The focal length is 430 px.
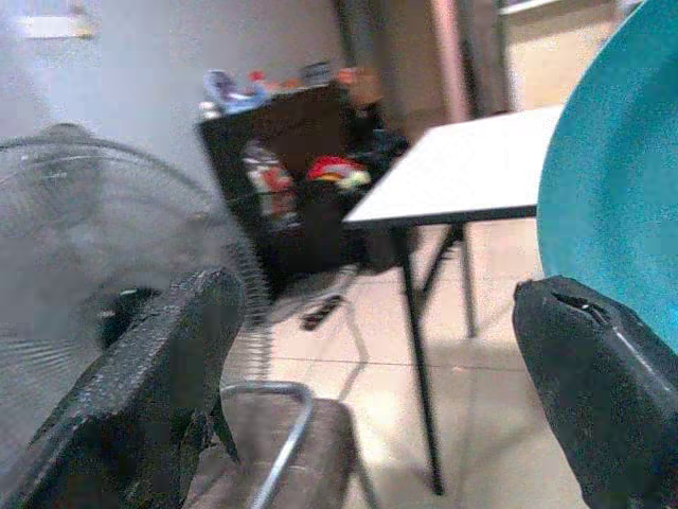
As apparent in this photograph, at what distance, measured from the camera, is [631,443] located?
62 mm

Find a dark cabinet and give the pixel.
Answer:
(287, 159)

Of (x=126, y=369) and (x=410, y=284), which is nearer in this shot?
(x=126, y=369)

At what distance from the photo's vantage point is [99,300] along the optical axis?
1.444 feet

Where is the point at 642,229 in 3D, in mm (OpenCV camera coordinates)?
(121, -12, 173)

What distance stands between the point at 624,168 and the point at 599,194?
0.01m

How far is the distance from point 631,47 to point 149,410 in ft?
0.62

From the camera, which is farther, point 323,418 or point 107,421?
point 323,418

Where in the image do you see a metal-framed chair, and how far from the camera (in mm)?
[287, 445], 530 mm

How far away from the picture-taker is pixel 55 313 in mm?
408

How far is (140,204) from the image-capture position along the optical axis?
18.41 inches

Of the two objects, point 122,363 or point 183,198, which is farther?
point 183,198

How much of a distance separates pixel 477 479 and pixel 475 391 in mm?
223

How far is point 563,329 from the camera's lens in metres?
0.08

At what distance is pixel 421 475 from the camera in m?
0.91

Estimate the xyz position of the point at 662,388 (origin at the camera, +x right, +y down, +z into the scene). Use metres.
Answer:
(0.044, 0.018, 0.059)

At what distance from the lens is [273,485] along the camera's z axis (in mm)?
491

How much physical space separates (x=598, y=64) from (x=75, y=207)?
0.46 meters

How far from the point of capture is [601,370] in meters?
0.07
